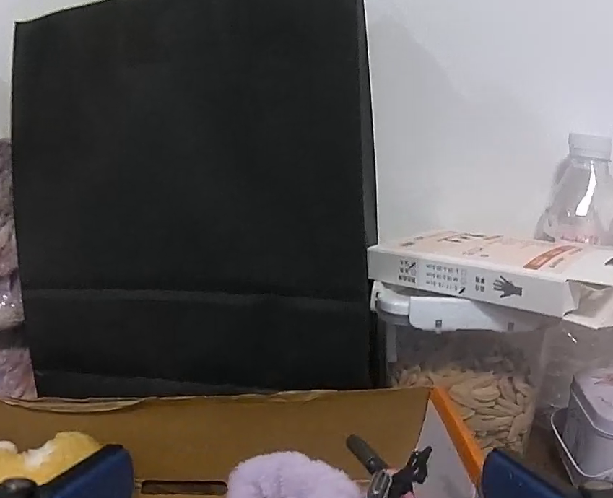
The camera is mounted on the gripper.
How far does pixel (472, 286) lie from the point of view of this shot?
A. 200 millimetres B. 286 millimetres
B
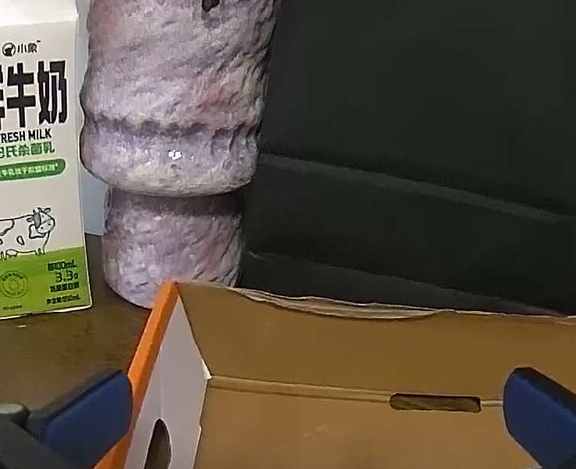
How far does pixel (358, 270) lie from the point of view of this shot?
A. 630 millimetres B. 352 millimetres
B
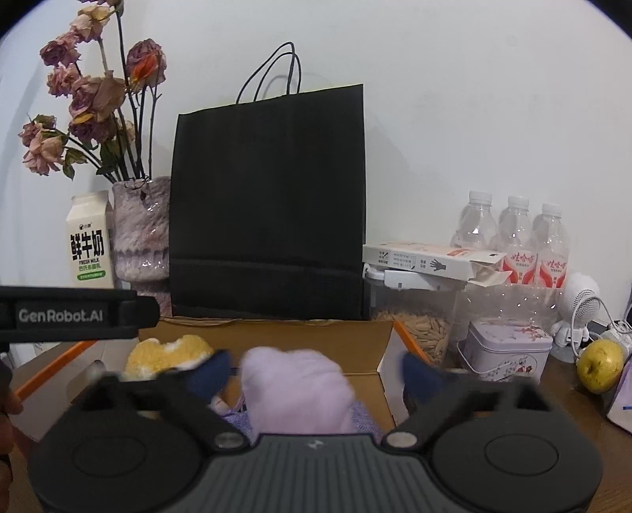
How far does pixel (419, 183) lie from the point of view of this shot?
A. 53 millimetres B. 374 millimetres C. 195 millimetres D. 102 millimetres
B
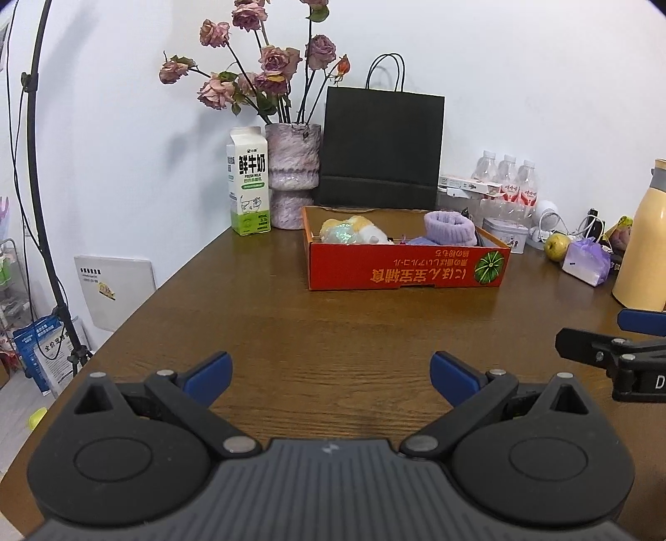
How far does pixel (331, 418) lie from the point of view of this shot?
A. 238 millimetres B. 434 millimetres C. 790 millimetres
A
